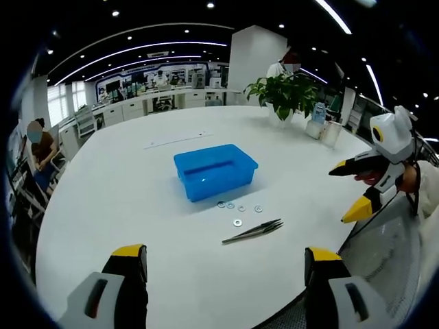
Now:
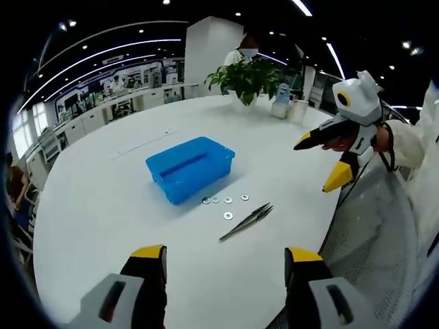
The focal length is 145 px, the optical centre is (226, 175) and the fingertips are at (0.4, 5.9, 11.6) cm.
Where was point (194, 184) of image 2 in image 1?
[214, 186]
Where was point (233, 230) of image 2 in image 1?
[237, 237]
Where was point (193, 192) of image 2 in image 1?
[212, 194]
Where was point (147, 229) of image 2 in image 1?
[161, 218]
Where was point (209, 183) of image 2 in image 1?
[229, 189]
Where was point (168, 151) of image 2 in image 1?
[196, 152]
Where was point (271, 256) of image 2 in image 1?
[273, 267]
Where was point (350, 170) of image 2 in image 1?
[371, 206]
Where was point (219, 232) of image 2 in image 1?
[224, 235]
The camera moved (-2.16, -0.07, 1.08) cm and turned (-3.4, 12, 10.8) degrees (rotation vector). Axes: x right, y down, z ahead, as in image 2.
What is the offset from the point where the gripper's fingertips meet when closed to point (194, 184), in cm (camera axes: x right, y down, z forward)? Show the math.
Match in image 1: (214, 186)
Lens distortion: too large to triangulate
Estimated depth ≈ 27.0 cm
Right of the camera = (x − centre x) × depth / focal length = (194 − 226) × 27.0 / 145 = -6.0 cm
Down from the camera = (y − centre y) × depth / focal length = (184 − 175) × 27.0 / 145 = 1.7 cm
From the fingertips = (right, down, depth) − fingertips = (-6.0, 1.7, 27.0) − (0.4, 5.9, 11.6) = (-6.4, -4.2, 15.4) cm
Between the fingers? no
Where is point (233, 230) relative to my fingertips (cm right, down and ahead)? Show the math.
Match in image 1: (237, 237)
Lens distortion: too large to triangulate
Estimated depth ≈ 22.9 cm
Right of the camera ≈ 1.2 cm
Down from the camera ≈ 9.2 cm
From the fingertips = (right, down, depth) − fingertips = (1.2, 9.2, 22.9) − (0.4, 5.9, 11.6) = (0.8, 3.3, 11.3) cm
Between the fingers? no
